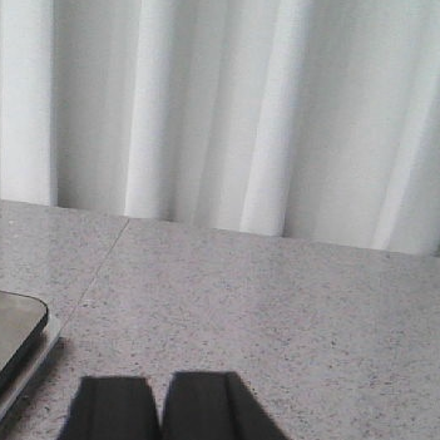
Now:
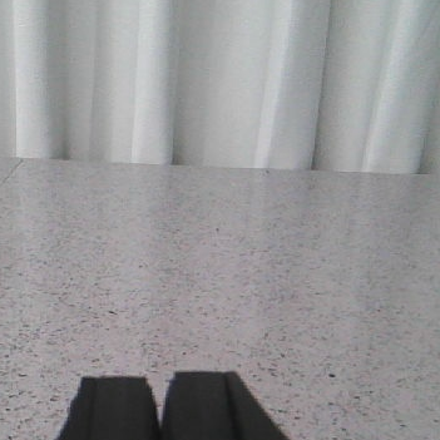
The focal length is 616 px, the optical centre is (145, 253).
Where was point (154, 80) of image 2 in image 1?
[274, 150]
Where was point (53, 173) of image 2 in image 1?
[159, 241]
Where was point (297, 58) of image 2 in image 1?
[435, 138]
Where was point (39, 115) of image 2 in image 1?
[150, 176]
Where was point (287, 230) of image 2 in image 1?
[412, 350]
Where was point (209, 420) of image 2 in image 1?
on the gripper
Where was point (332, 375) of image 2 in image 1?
out of view
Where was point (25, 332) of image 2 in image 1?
out of view
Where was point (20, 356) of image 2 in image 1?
out of view
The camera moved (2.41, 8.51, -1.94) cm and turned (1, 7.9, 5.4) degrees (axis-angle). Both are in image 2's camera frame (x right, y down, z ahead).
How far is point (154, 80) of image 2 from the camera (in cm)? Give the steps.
Same point in image 1: (274, 150)
Lens distortion: small
With the camera's turn undone = (274, 150) rotated by (-1, -7.9, -5.4) degrees = (178, 155)
Shift in y = 155 - 80 = 75 px
Pixels from centre = 155 - 253 = -98 px
Depth = (focal length * move down - pixels from centre * move ahead) / shift = (616 * 8.51 - (-98) * (-1.94)) / 75 = (5242.16 - 190.12) / 75 = 5052.04 / 75 = 67.4 cm
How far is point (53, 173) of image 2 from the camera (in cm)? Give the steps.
Same point in image 1: (159, 241)
Lens distortion: small
With the camera's turn undone = (159, 241) rotated by (-1, -7.9, -5.4) degrees = (73, 254)
Shift in y = 254 - 173 = 81 px
Pixels from centre = 254 - 253 = 1 px
Depth = (focal length * move down - pixels from centre * move ahead) / shift = (616 * 8.51 - 1 * (-1.94)) / 81 = (5242.16 - (-1.94)) / 81 = 5244.1 / 81 = 64.7 cm
